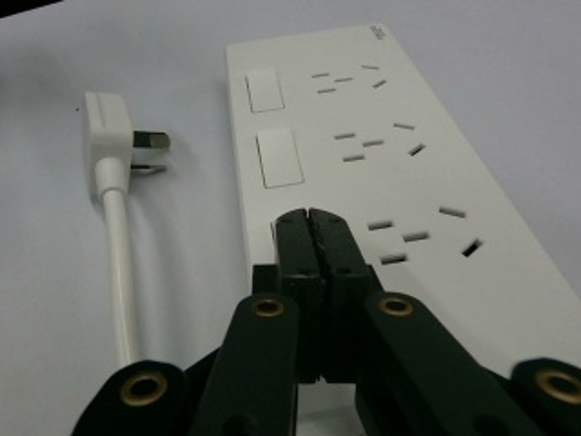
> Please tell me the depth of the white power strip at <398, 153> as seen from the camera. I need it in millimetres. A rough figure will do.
143 mm
